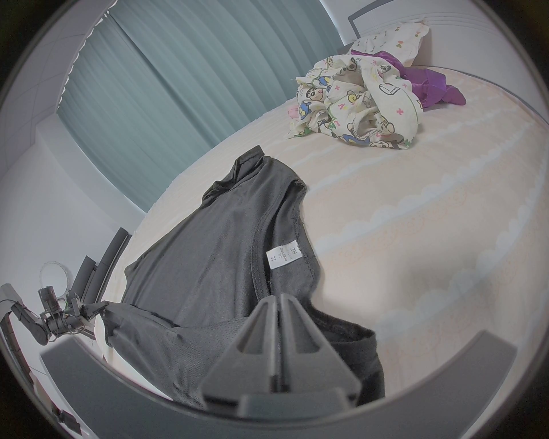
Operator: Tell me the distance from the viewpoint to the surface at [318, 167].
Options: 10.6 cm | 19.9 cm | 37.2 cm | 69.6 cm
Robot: 19.9 cm
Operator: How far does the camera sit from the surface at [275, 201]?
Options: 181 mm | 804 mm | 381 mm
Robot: 181 mm
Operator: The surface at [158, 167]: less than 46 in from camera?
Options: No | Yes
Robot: No
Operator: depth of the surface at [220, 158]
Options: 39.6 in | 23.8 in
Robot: 23.8 in
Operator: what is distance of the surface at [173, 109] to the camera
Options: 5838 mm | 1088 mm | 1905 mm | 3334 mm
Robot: 1088 mm
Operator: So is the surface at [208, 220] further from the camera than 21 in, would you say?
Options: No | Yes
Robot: No
